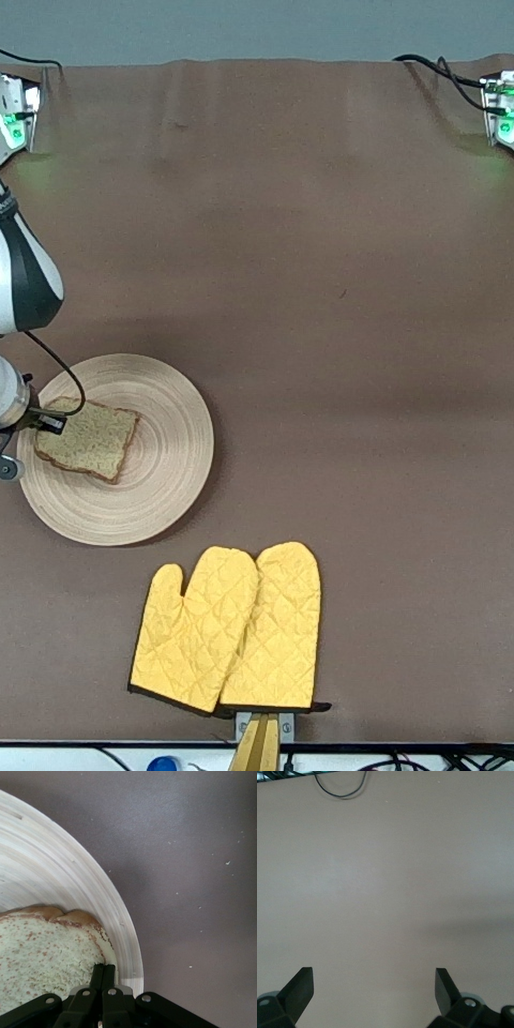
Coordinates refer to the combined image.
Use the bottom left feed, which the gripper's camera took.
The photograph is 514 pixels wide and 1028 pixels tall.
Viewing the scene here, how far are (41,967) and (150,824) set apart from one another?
15.1cm

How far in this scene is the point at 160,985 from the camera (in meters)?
0.221

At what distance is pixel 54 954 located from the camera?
0.156 m

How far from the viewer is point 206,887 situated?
0.665 ft

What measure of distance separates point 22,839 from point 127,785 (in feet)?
0.321

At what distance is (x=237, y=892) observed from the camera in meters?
0.207

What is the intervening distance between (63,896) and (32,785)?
9.8cm

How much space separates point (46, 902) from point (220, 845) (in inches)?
6.43

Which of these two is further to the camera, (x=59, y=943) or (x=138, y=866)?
(x=138, y=866)

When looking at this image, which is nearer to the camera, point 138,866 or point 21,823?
point 21,823

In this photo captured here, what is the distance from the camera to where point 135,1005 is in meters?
0.112

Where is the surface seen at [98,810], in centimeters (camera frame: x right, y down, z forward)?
(-2.6, -7.7, 17.8)

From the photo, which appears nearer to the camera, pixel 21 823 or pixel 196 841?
pixel 21 823

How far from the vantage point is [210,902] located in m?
0.206

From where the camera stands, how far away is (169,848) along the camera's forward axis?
191 millimetres

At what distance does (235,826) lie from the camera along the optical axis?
0.193 metres

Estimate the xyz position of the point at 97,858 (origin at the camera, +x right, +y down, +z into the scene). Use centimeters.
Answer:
(-2.8, -3.7, 18.7)
